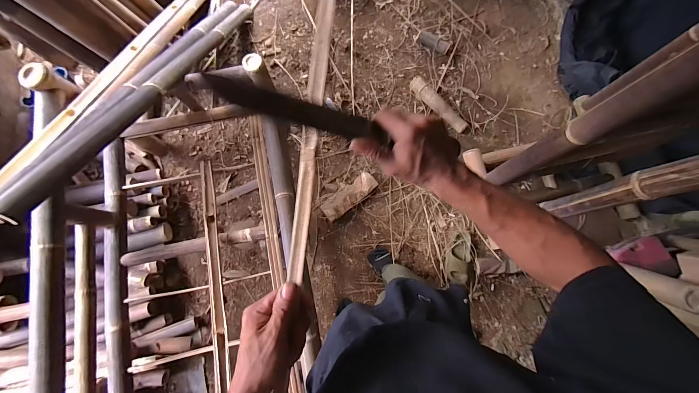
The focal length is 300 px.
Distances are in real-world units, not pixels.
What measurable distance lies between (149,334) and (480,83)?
1925 mm

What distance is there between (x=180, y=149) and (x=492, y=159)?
1522 mm

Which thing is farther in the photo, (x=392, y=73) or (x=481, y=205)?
(x=392, y=73)

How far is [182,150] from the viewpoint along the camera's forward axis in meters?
1.50

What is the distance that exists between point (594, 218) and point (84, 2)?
7.612 feet

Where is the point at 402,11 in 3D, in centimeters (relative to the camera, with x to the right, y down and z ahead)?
(29.3, -101.7, 163.0)

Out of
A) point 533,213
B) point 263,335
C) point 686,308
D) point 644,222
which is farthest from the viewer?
point 644,222

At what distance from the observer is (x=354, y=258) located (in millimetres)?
1383

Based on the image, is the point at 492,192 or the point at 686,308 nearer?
the point at 492,192

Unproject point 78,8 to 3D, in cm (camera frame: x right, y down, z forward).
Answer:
(-102.6, -70.9, 112.0)

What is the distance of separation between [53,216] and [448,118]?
154.5 cm

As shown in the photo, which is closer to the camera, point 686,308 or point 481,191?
point 481,191

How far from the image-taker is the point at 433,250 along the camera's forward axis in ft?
4.52

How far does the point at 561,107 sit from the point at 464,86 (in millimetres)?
483

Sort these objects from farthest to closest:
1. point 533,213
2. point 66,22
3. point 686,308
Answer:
1. point 66,22
2. point 686,308
3. point 533,213

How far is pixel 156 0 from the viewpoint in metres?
1.46

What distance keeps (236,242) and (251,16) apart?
1.30m

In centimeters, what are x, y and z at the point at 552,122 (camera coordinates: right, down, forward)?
(101.6, -36.8, 148.4)

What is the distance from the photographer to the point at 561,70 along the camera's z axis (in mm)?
1494

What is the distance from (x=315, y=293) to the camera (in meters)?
1.35

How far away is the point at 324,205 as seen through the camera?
140.4 cm

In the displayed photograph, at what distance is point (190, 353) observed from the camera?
42.93 inches

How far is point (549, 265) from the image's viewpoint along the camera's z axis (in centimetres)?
34.4
